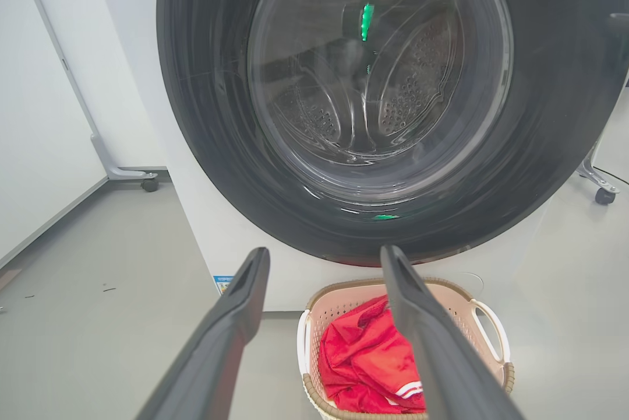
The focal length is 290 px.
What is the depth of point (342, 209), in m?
0.41
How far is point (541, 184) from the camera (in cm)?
30.5
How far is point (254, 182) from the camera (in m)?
0.39
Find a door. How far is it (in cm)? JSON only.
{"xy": [211, 145], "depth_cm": 35.8}
